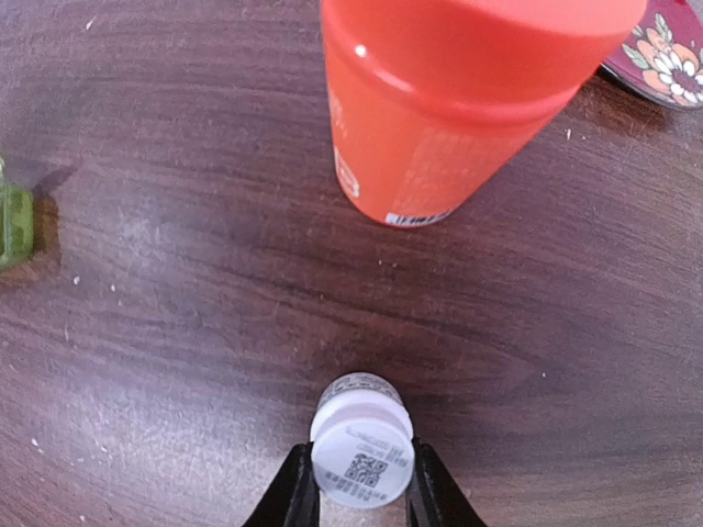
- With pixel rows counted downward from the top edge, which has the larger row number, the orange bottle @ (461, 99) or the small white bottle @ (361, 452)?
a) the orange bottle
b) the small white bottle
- b)
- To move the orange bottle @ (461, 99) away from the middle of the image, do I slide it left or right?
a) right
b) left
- a)
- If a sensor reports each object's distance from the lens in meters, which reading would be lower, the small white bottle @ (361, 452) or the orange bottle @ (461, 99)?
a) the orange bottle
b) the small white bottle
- a)
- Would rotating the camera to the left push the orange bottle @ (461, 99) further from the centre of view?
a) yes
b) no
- a)
